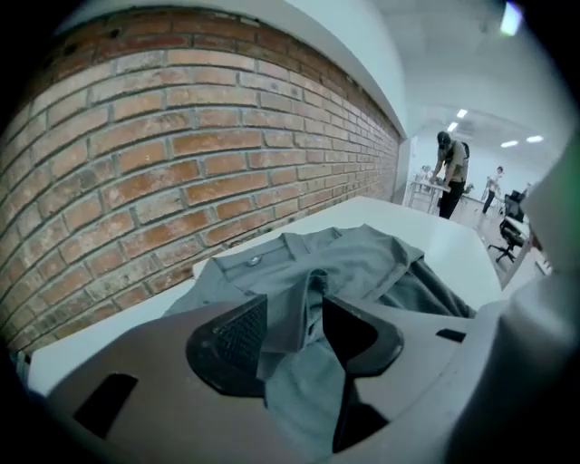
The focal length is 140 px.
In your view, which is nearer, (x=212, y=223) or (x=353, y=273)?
(x=353, y=273)

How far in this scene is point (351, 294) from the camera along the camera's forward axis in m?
0.19

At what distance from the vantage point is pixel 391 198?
84.26 inches

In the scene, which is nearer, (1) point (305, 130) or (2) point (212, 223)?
(2) point (212, 223)

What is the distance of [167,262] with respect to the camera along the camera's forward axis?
266 millimetres

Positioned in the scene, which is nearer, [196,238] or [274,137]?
[196,238]

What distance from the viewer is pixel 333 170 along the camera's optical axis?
2.052 feet

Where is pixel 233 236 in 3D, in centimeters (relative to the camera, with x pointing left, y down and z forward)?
(17.6, 1.7, 38.3)

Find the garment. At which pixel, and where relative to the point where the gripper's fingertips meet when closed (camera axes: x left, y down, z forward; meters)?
(362, 258), offset (-0.128, 0.002, 0.138)

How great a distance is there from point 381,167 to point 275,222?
1.40 metres

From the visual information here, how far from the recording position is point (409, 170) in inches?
73.14

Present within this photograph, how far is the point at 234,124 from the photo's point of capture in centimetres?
28.0

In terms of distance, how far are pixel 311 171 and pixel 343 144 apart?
29.9 cm

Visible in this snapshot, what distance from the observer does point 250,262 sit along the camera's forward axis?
0.28m

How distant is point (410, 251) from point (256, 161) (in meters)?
0.43

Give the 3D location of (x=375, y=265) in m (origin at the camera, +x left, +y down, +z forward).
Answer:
(-0.155, 0.065, 0.230)

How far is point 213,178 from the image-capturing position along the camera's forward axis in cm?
29.6

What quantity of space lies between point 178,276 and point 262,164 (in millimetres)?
395
